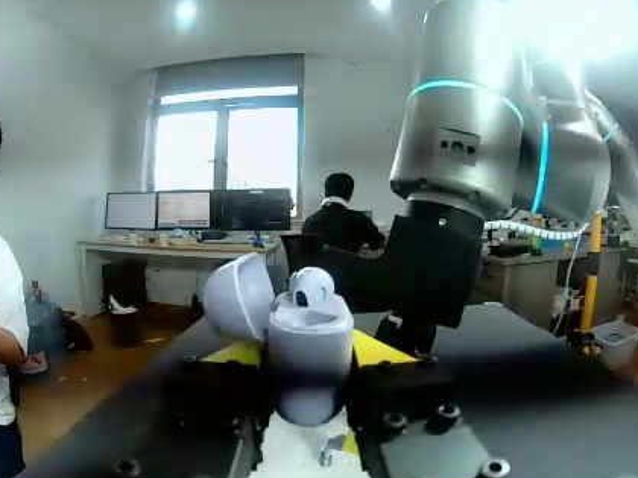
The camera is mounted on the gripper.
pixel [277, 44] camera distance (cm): 257
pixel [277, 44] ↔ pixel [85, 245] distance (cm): 251
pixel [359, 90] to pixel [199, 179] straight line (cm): 181
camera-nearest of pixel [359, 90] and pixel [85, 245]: pixel [85, 245]
